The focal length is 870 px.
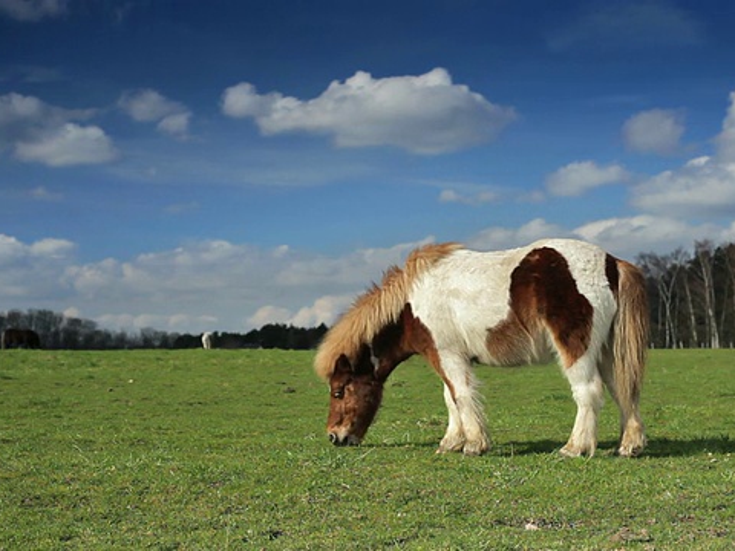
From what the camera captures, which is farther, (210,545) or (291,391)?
(291,391)

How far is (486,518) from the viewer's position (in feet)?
26.9

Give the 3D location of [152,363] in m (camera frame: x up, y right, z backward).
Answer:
(-3.58, -8.74, -35.74)

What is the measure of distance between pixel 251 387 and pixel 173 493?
61.5 feet

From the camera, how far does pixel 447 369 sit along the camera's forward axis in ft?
38.4

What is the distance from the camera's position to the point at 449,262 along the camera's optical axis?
12092 millimetres

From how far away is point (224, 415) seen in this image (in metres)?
21.0

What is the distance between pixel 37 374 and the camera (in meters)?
32.5

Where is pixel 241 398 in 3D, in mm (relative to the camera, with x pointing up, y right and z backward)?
(-3568, -3649, -25316)

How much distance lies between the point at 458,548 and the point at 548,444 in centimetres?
619

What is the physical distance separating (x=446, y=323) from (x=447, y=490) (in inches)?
120

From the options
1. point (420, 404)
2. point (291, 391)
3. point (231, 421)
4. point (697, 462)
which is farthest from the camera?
point (291, 391)

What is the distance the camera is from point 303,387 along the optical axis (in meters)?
28.1

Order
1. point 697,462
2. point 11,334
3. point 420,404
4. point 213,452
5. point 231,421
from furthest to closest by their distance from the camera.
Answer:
1. point 11,334
2. point 420,404
3. point 231,421
4. point 213,452
5. point 697,462

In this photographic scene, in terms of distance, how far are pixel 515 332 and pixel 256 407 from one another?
12702 millimetres

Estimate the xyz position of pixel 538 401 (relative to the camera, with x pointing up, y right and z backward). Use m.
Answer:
(-3.27, 4.42, -22.36)

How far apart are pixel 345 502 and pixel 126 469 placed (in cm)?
335

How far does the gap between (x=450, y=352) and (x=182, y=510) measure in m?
4.30

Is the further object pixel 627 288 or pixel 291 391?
pixel 291 391

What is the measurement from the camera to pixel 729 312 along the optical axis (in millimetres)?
74560

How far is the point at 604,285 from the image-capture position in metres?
11.0

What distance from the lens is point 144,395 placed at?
26.3 metres

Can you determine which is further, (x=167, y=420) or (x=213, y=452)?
(x=167, y=420)
